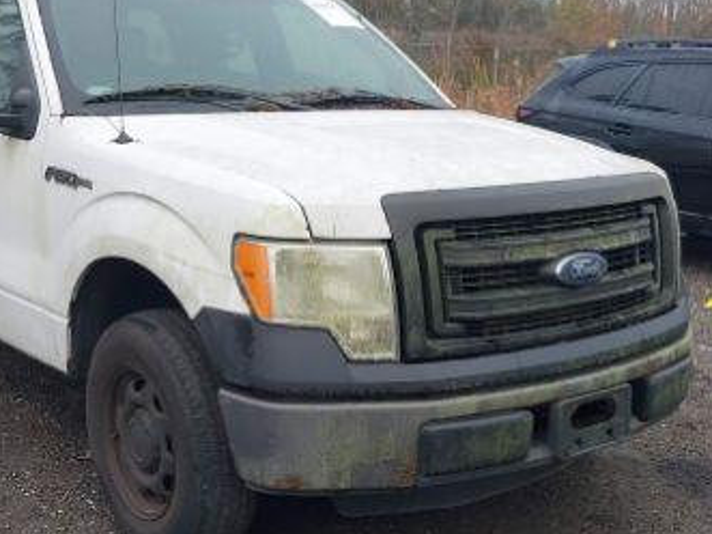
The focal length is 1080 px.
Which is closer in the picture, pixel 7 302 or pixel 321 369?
pixel 321 369

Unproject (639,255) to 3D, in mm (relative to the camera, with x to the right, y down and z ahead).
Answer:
(939, -39, 3561)

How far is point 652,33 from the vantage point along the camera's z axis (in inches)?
1085

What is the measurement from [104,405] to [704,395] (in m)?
3.14

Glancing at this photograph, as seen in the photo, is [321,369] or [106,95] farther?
[106,95]

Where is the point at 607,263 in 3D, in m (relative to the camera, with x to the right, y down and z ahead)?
(0.79, -0.01, 3.37)

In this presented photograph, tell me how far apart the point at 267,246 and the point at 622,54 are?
6.50 m

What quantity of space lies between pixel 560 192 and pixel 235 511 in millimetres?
1371

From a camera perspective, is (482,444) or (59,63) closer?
(482,444)

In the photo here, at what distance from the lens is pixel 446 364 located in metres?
3.00

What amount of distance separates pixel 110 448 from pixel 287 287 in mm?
1112

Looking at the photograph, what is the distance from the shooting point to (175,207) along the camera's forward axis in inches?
126

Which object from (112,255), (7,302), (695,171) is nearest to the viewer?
(112,255)

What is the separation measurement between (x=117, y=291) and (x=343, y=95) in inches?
48.0

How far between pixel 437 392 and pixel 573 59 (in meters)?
6.85

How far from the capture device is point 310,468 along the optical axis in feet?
9.61

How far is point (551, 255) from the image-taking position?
321 centimetres

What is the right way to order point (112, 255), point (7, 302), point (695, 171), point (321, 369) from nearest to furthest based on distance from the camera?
point (321, 369), point (112, 255), point (7, 302), point (695, 171)

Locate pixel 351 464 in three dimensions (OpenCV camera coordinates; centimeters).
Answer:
(-1, 54, 293)

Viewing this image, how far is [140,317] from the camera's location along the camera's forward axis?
3.37 m

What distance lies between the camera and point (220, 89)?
4.05m

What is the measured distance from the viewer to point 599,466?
4.40m

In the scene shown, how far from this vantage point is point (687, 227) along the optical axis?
26.2 ft
